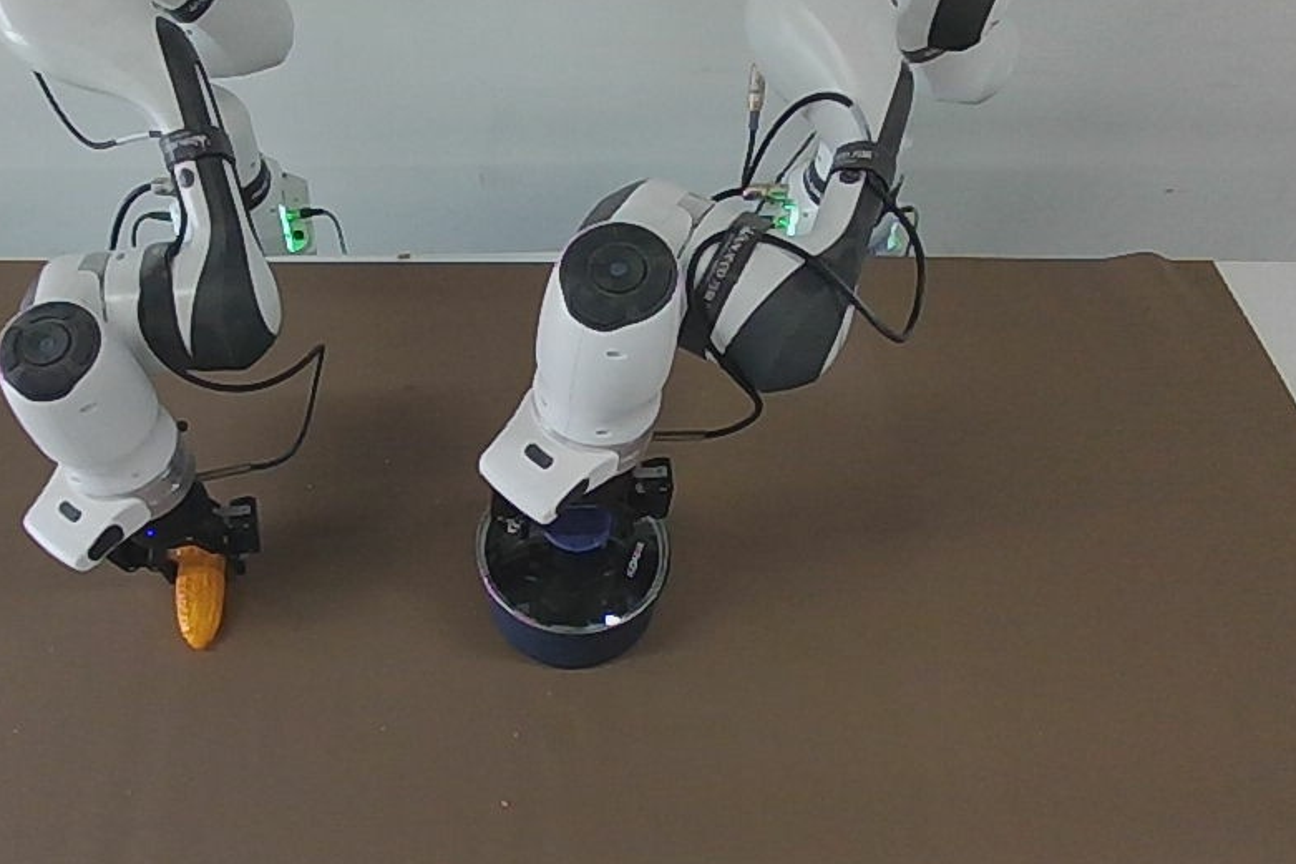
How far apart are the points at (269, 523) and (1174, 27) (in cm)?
172.0
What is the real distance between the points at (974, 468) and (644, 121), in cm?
102.8
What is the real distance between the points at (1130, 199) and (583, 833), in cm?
184.4
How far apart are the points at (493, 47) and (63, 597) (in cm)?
116.0
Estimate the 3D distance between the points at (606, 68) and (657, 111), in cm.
13.1
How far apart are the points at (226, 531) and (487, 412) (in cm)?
31.9
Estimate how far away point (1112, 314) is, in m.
1.208
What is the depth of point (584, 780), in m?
0.876
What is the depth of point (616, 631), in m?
0.890
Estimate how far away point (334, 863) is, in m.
0.830
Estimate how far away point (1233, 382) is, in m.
1.157
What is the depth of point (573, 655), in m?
0.918
